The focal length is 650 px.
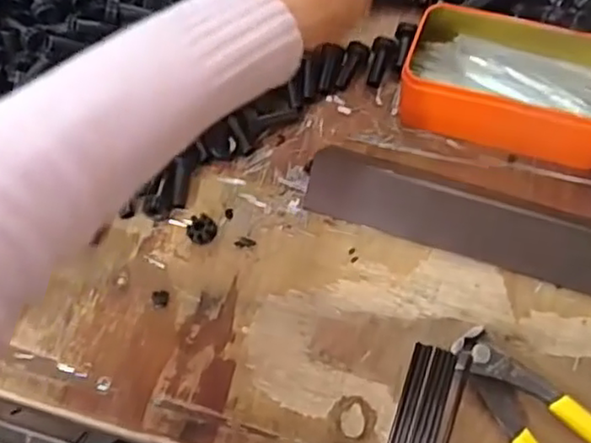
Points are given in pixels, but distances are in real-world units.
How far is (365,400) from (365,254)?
92mm

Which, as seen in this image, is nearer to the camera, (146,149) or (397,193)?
(146,149)

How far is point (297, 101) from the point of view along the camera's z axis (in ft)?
1.547

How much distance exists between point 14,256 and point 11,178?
3.1cm

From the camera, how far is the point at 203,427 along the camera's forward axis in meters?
0.374

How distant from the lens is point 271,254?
42.1 cm

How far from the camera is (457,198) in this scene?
1.344 ft

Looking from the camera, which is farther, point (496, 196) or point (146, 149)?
point (496, 196)

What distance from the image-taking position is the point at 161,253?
0.427 m

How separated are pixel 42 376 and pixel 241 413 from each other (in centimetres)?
12.2

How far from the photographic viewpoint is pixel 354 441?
0.363 metres

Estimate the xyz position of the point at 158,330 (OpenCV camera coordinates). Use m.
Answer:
(-0.084, 0.067, 0.403)

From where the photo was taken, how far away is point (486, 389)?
367 millimetres

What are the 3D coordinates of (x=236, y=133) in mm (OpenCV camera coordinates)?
(-41, -61, 454)

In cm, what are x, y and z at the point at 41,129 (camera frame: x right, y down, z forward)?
(-9.7, -3.5, 25.4)

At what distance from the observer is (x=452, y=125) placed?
0.447 m

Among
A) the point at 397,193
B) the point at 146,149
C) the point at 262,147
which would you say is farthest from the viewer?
the point at 262,147

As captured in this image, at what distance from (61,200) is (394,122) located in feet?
0.860

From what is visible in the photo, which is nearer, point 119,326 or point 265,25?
point 265,25

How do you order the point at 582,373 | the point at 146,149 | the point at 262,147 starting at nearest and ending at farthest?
1. the point at 146,149
2. the point at 582,373
3. the point at 262,147

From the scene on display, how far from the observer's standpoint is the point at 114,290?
1.369ft

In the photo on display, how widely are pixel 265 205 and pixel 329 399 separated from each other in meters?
0.136
